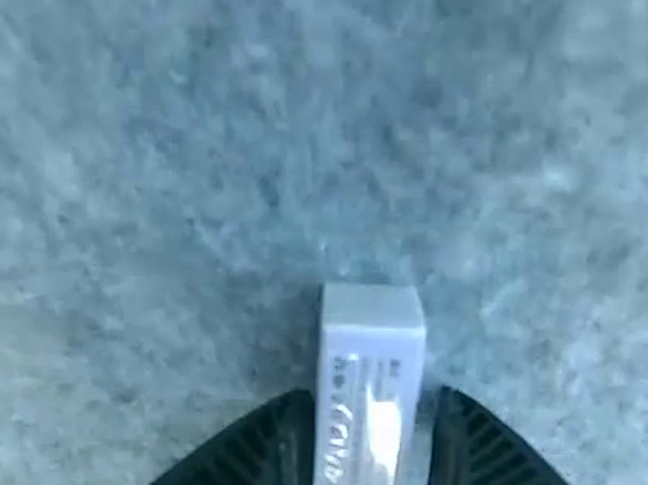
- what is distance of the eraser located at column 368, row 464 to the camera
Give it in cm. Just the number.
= 9.9
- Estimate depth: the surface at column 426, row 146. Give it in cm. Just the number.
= 10.3
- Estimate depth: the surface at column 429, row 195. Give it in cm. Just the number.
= 10.6
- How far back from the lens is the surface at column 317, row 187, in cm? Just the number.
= 10.7
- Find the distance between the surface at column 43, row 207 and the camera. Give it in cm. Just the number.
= 11.1
